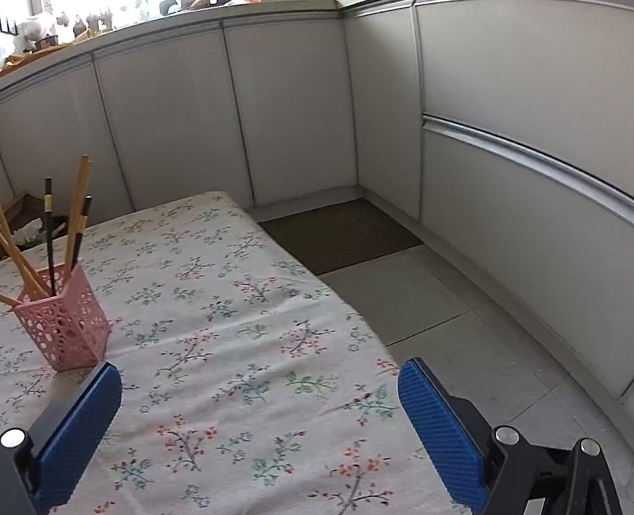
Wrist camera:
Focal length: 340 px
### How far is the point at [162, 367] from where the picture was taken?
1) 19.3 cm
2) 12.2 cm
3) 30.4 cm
3)

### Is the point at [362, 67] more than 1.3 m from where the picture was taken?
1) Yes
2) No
2)

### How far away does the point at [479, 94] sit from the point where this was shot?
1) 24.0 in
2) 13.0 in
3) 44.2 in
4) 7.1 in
1)

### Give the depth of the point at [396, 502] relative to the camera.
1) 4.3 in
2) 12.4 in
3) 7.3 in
3)

